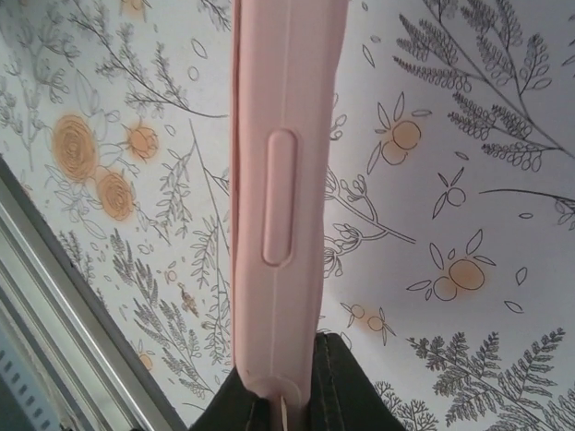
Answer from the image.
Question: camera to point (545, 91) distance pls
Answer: ~12.6 cm.

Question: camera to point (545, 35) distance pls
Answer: ~12.3 cm.

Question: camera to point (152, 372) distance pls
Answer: ~24.4 cm.

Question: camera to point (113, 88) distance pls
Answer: ~20.9 cm.

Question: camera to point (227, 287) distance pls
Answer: ~20.3 cm.

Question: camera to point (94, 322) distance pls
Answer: ~26.0 cm.

